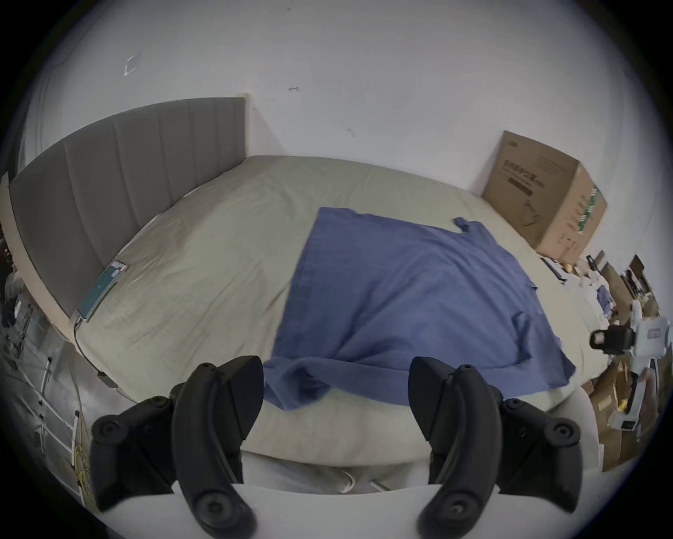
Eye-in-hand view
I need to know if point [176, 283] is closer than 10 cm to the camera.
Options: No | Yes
No
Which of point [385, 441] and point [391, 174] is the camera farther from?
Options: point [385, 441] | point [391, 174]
point [391, 174]
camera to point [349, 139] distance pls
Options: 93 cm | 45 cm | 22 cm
93 cm
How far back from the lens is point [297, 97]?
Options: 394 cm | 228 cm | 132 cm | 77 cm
77 cm
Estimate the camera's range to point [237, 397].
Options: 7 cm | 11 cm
7 cm
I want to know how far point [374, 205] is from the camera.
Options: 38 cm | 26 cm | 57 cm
57 cm
